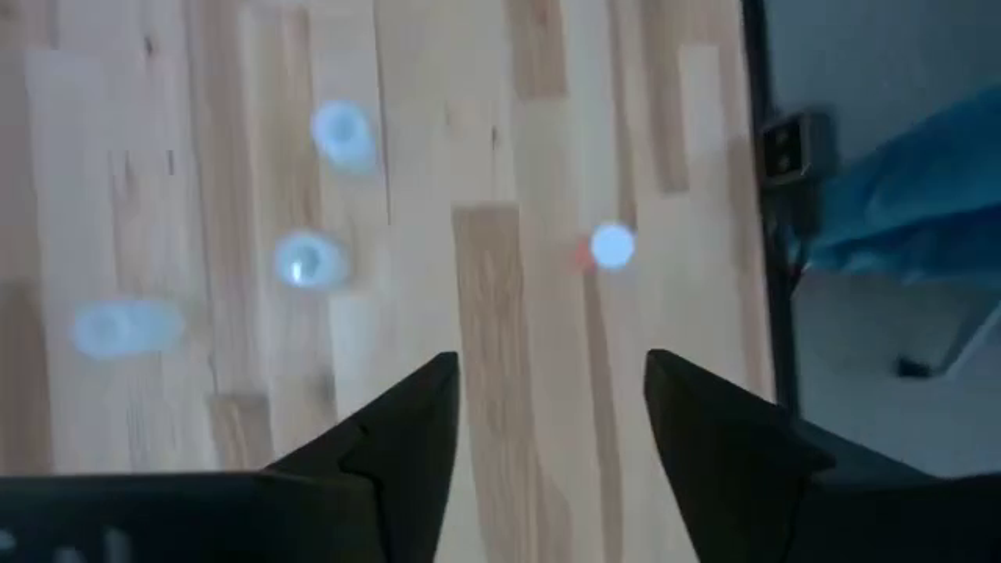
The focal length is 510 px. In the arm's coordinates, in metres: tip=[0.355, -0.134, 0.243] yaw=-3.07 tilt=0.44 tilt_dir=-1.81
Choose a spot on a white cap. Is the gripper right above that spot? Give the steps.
White cap: pixel (613, 240)
Spot straight below the gripper: (472, 339)
Offset right in the image ≈ 0.081 m
Offset up in the image ≈ 0.061 m
Image right, in the arm's axes = (cos(yaw), sin(yaw)) = (cos(-3.07), sin(-3.07)) = (-0.997, -0.072)
Image up, in the arm's axes = (-sin(yaw), cos(yaw)) = (0.072, -0.997)
Move = offset right × image right + offset up × image up = 0.081 × (-0.997, -0.072) + 0.061 × (0.072, -0.997) = (-0.076, -0.067) m
Goal = tip + move = (0.355, -0.134) + (-0.076, -0.067) = (0.279, -0.201) m
Distance to move = √((-0.076)² + (-0.067)²) = 0.101 m
Lined up (within 0.02 m)? 0.101 ≥ 0.02, so no
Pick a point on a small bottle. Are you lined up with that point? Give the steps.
Small bottle: pixel (122, 327)
Spot straight below the gripper: (472, 339)
Offset right in the image ≈ -0.193 m
Offset up in the image ≈ 0.010 m
Image right, in the arm's axes = (cos(yaw), sin(yaw)) = (cos(-3.07), sin(-3.07)) = (-0.997, -0.072)
Image up, in the arm's axes = (-sin(yaw), cos(yaw)) = (0.072, -0.997)
Move = offset right × image right + offset up × image up = -0.193 × (-0.997, -0.072) + 0.010 × (0.072, -0.997) = (0.193, 0.004) m
Goal = tip + move = (0.355, -0.134) + (0.193, 0.004) = (0.548, -0.130) m
Distance to move = √(0.193² + 0.004²) = 0.193 m
Lined up (within 0.02 m)? 0.193 ≥ 0.02, so no
